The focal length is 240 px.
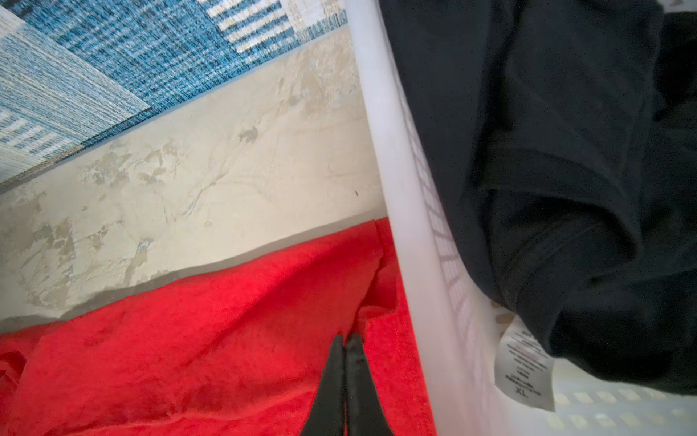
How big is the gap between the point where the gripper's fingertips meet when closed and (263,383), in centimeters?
13.3

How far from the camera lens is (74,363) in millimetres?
235

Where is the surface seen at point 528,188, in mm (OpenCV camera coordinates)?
(84, -12, 112)

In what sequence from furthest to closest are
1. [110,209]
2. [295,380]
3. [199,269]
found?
[110,209], [199,269], [295,380]

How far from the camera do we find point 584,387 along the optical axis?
14.6cm

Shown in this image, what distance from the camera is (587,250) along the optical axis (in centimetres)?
10.9

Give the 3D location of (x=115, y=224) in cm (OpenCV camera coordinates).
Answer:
(-26.5, 1.0, 28.3)

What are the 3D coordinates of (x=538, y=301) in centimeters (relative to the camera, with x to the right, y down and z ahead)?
(9.3, 3.8, 11.7)

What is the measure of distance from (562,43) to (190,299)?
1.025 feet

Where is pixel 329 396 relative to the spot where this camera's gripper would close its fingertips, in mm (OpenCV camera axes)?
(-3, -5, -28)

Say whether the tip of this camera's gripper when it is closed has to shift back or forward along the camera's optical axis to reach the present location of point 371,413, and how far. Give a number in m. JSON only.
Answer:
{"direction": "back", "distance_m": 0.033}

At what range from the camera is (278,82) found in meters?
0.256

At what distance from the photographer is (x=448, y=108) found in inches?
4.88

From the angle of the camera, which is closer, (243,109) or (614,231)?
(614,231)

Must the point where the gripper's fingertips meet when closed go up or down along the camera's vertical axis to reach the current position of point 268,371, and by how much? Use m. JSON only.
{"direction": "down", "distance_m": 0.062}

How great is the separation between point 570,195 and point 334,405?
0.398 ft

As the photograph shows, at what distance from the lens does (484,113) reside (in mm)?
131

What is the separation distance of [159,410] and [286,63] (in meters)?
0.322

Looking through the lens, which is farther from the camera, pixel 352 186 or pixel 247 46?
pixel 247 46

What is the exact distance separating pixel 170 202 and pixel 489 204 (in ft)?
0.981

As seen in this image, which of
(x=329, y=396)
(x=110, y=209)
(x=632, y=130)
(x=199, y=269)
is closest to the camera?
(x=329, y=396)

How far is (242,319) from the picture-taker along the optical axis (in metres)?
0.204

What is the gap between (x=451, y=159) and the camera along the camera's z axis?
0.127 metres

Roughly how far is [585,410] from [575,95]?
0.170 metres

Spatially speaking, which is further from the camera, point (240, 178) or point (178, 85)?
point (178, 85)

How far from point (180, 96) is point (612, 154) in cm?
40.8

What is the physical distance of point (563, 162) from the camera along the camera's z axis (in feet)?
0.360
